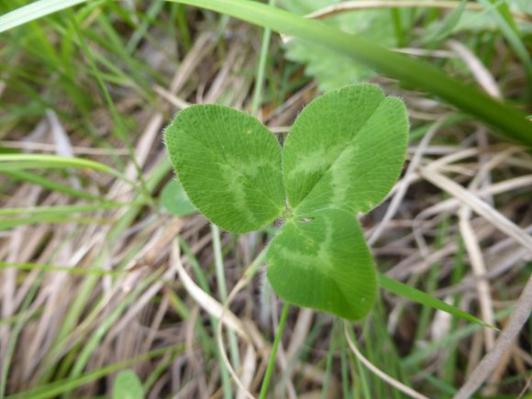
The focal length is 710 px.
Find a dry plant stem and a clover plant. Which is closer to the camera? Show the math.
Dry plant stem: at (477, 273), depth ≈ 16.0 cm
Clover plant: at (298, 187), depth ≈ 12.1 cm
Comparison: 12.1 < 16.0
Answer: clover plant
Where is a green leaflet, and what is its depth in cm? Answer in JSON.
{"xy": [345, 150], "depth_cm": 11.8}
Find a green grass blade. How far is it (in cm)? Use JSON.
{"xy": [426, 299], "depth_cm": 12.7}
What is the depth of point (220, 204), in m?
0.119
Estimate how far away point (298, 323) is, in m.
0.163
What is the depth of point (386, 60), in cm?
10.0
